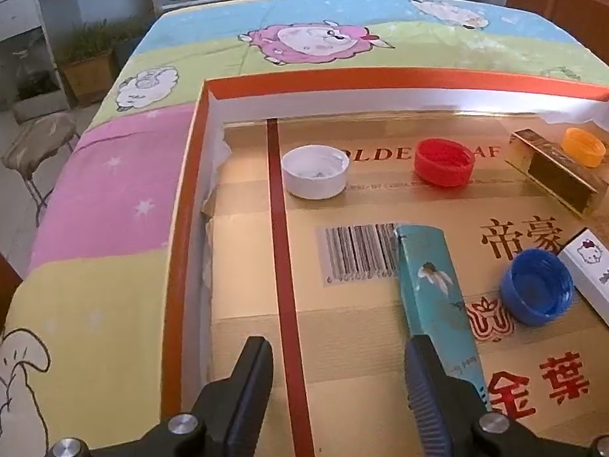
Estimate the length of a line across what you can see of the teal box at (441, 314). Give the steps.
True size ≈ 2.1 cm
Edges: (406, 324), (464, 308)
Apparent size = √((464 − 406)² + (324 − 308)²) = 60 px
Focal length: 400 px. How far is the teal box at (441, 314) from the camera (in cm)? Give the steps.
Distance from the camera = focal length × true size ÷ apparent size = 400 × 2.1 ÷ 60 = 14.0 cm
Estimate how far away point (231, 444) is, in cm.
7.3
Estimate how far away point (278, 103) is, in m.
0.223
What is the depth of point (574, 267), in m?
0.154
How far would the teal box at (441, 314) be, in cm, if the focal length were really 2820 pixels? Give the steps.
Distance from the camera = focal length × true size ÷ apparent size = 2820 × 2.1 ÷ 60 = 98.7 cm
